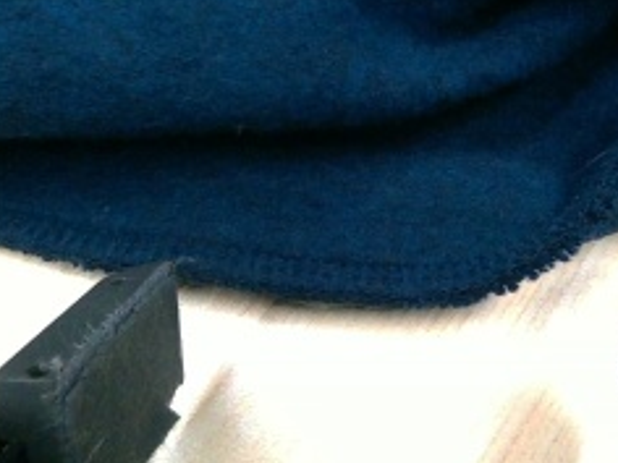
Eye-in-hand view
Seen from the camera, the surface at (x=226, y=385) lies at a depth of 11.7 centimeters.
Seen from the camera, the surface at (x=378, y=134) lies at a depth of 12.9 centimeters.
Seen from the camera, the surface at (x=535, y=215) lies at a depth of 11.3 centimeters.
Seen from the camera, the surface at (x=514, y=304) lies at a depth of 11.4 centimeters.
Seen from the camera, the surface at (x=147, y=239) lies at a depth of 11.5 centimeters.
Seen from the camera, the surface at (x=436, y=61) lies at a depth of 12.2 centimeters.
